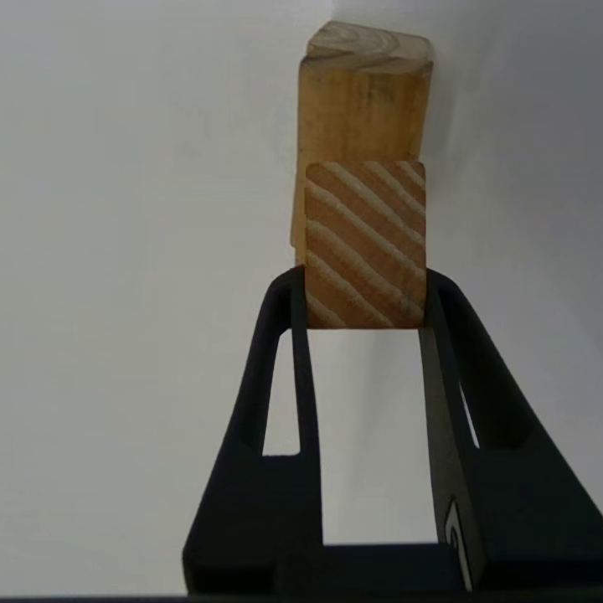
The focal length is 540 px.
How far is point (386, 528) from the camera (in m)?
0.299
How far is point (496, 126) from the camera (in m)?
0.156
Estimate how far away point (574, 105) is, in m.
0.148
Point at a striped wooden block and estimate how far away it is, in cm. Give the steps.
Pixel: (365, 195)
Opposite edges: (364, 161), (364, 327)
Apparent size = 327 − 161 = 166 px
Real size ≈ 3.3 cm
Depth = focal length × real size ÷ apparent size = 540 × 3.3 ÷ 166 = 10.7 cm
